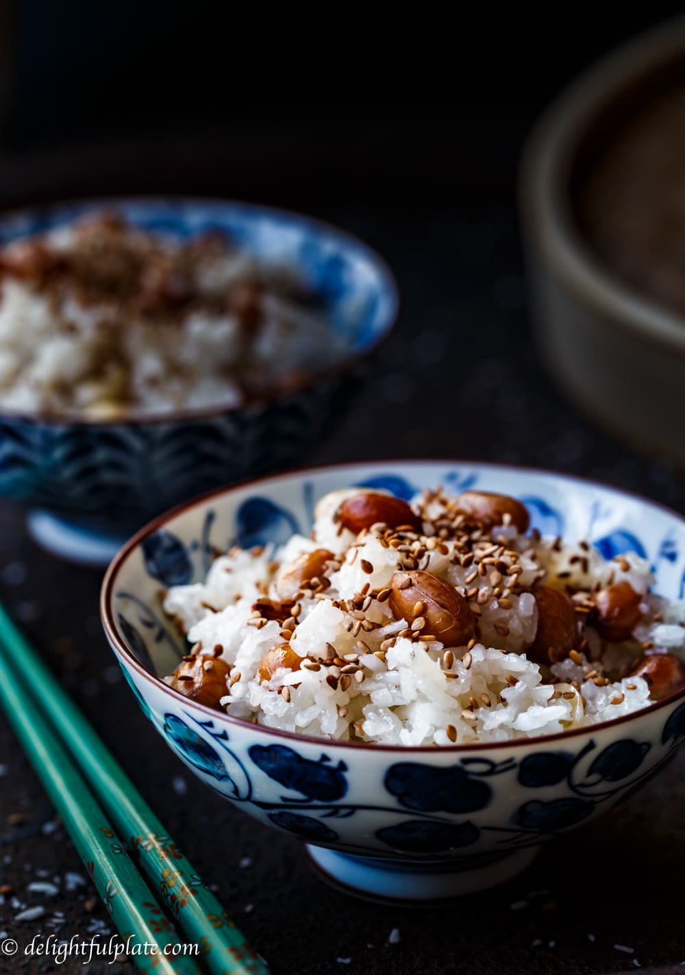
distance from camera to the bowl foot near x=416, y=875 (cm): 32.1
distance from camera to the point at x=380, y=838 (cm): 29.6
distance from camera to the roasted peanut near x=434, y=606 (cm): 30.1
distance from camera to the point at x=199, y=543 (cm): 36.3
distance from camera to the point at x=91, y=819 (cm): 32.6
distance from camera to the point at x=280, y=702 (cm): 29.6
